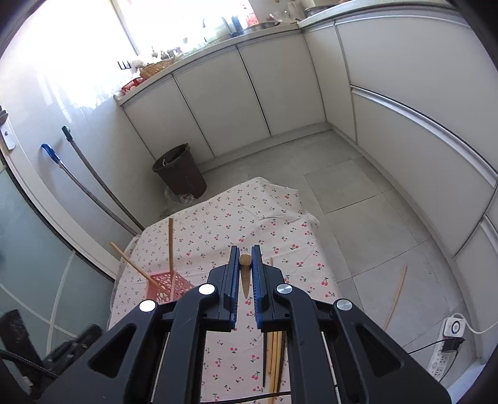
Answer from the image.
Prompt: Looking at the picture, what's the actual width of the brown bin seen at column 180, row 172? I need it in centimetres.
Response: 21.9

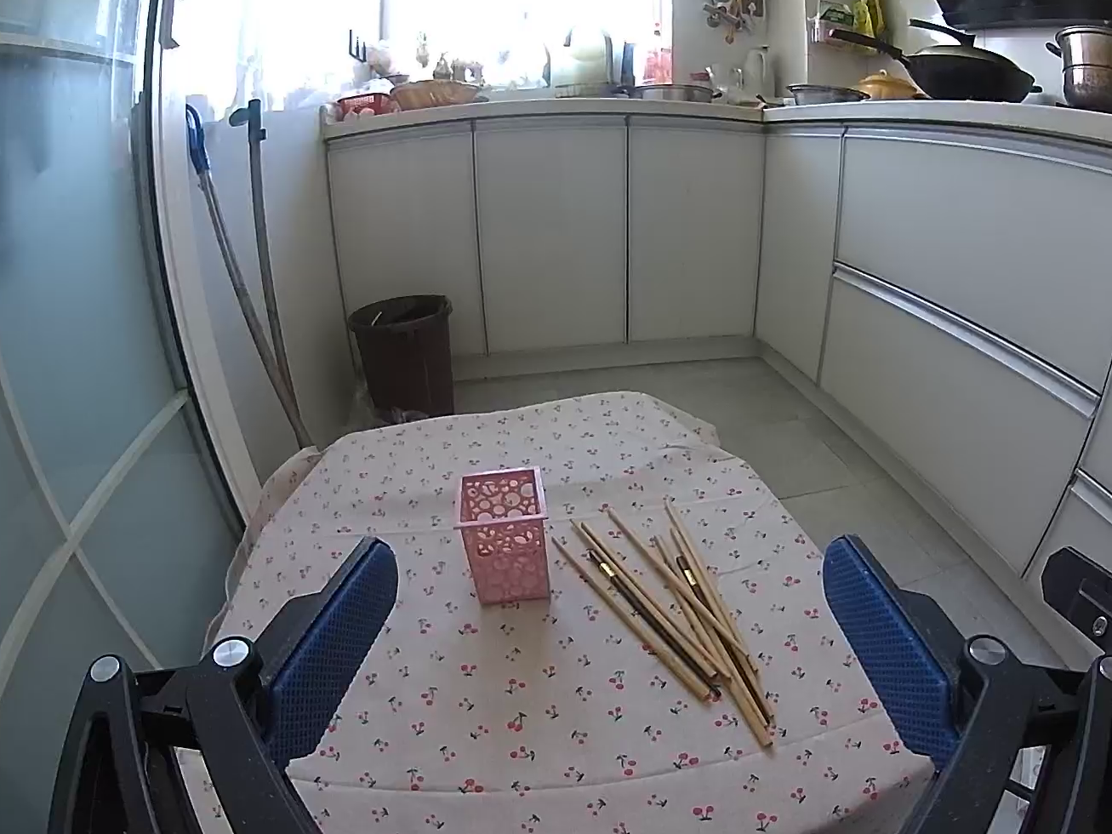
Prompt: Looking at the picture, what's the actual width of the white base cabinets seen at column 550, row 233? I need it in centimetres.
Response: 40.2

